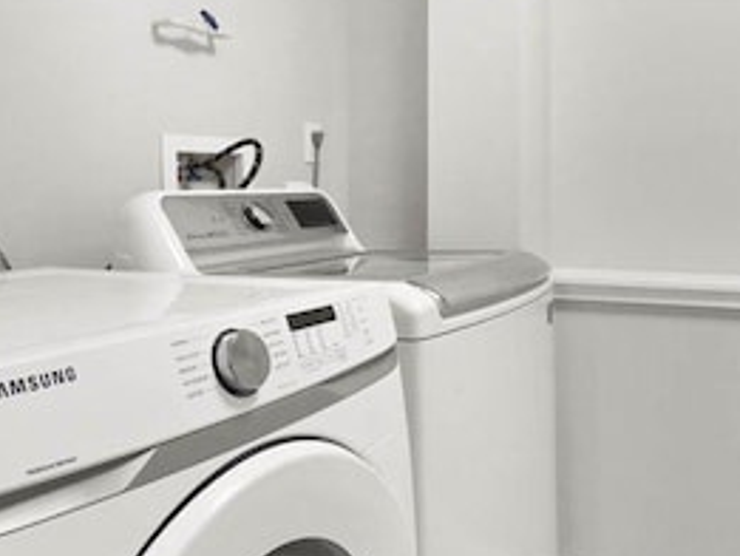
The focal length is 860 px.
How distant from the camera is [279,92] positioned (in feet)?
7.51

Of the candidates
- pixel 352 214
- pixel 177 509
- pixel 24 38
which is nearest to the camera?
pixel 177 509

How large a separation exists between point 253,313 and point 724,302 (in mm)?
1348

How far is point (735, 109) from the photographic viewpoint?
6.47 feet

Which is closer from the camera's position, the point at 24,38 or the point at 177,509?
the point at 177,509

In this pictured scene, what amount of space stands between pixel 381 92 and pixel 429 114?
31cm

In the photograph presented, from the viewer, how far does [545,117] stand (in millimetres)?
2197

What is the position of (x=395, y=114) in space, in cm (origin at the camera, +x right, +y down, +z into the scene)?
(8, -46, 245)

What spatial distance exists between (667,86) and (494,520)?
1198mm

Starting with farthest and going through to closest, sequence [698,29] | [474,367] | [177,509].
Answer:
[698,29], [474,367], [177,509]

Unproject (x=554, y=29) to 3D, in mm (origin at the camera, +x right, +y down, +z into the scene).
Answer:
(489, -658, 2202)

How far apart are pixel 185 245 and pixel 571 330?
3.31 ft

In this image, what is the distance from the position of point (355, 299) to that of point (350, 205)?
1.43 meters

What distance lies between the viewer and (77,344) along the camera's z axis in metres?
0.78

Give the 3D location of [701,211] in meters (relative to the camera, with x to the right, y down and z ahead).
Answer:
(0.83, -0.17, 2.03)

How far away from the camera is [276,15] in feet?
7.43

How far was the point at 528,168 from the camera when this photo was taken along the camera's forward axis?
2084 mm

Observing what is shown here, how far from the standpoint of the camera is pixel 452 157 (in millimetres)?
2155

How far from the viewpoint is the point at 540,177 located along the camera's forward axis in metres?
2.15

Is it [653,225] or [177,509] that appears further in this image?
[653,225]

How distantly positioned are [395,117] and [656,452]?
3.81 ft

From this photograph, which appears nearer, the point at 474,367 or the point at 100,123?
the point at 474,367

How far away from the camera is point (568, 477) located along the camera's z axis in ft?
7.11
